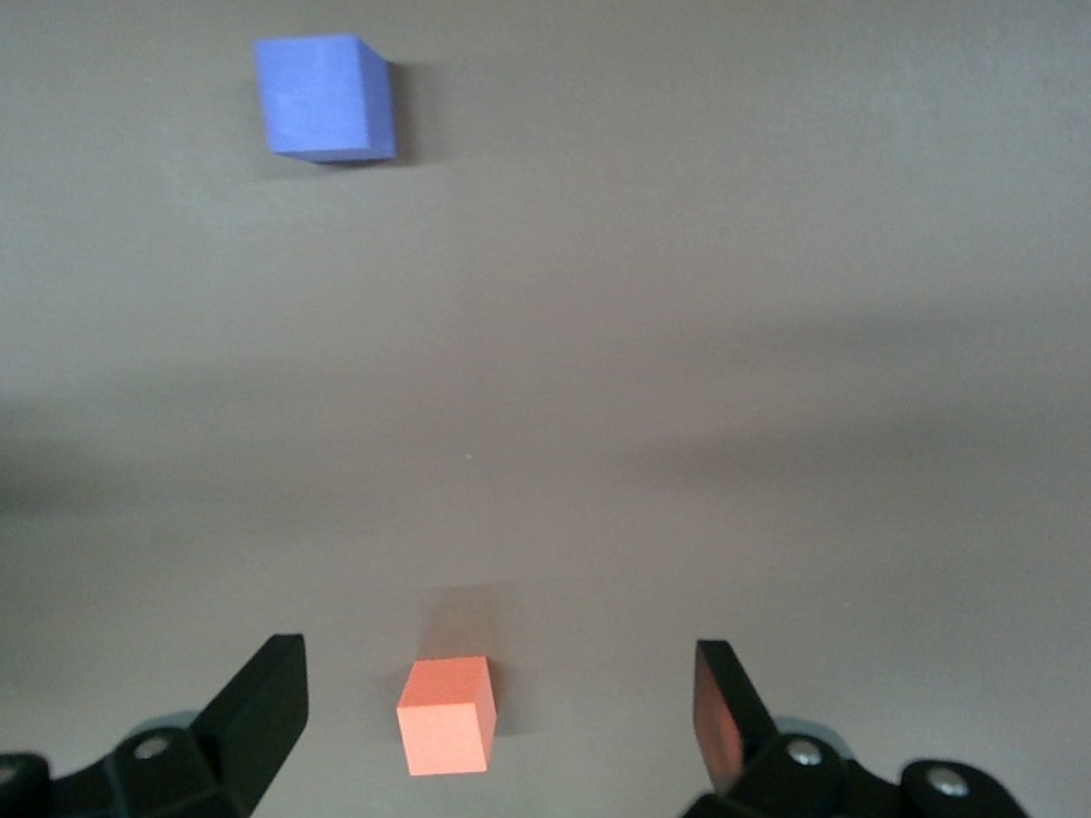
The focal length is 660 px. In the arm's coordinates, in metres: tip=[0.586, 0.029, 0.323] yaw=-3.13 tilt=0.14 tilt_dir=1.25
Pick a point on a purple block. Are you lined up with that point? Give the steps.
Purple block: pixel (326, 97)
Where the gripper would land: (550, 383)
Gap right in the picture ~ -0.126 m
Gap up in the picture ~ 0.181 m
Picture right, in the arm's axes = (cos(yaw), sin(yaw)) = (cos(-3.13), sin(-3.13)) = (-1.000, -0.012)
Picture up, in the arm's axes = (-sin(yaw), cos(yaw)) = (0.012, -1.000)
Move = gap right * picture right + gap up * picture up = -0.126 * (-1.000, -0.012) + 0.181 * (0.012, -1.000) = (0.128, -0.179) m
Goal = tip + move = (0.586, 0.029) + (0.128, -0.179) = (0.714, -0.150) m
Distance to move = sqrt(0.128**2 + (-0.179)**2) = 0.220 m
Lined up (within 0.02 m)? 0.220 >= 0.02, so no
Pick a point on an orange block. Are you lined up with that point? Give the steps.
Orange block: pixel (449, 716)
Where the gripper would land: (550, 383)
Gap right in the picture ~ -0.077 m
Gap up in the picture ~ -0.245 m
Picture right, in the arm's axes = (cos(yaw), sin(yaw)) = (cos(-3.13), sin(-3.13)) = (-1.000, -0.012)
Picture up, in the arm's axes = (-sin(yaw), cos(yaw)) = (0.012, -1.000)
Move = gap right * picture right + gap up * picture up = -0.077 * (-1.000, -0.012) + (-0.245) * (0.012, -1.000) = (0.074, 0.246) m
Goal = tip + move = (0.586, 0.029) + (0.074, 0.246) = (0.660, 0.275) m
Distance to move = sqrt(0.074**2 + 0.246**2) = 0.257 m
Lined up (within 0.02 m)? 0.257 >= 0.02, so no
